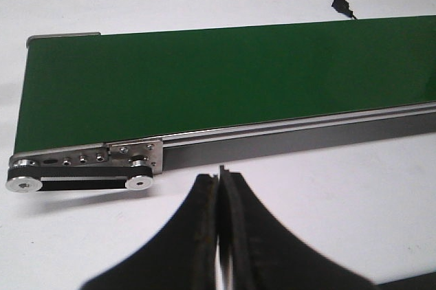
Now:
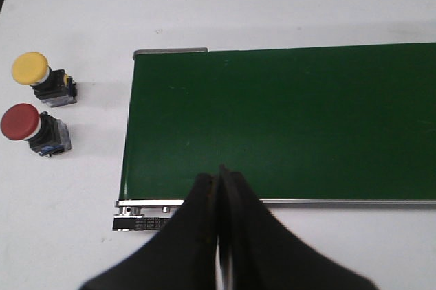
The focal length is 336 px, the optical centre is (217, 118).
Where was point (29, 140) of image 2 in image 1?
out of view
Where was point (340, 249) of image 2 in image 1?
hidden
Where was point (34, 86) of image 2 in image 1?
out of view
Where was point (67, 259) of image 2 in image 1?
out of view
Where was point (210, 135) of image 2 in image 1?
[108, 94]
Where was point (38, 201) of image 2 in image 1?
out of view
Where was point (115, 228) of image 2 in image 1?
[8, 178]
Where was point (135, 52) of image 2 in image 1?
[29, 38]
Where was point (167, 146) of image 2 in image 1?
[65, 106]
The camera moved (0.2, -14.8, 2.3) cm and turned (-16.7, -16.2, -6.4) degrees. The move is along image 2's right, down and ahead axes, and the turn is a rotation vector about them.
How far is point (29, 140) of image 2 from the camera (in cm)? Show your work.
Match in image 1: out of view, so can't triangulate
Depth ≈ 34.6 cm
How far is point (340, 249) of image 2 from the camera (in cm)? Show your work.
Match in image 1: hidden, so can't triangulate
Depth ≈ 33.7 cm
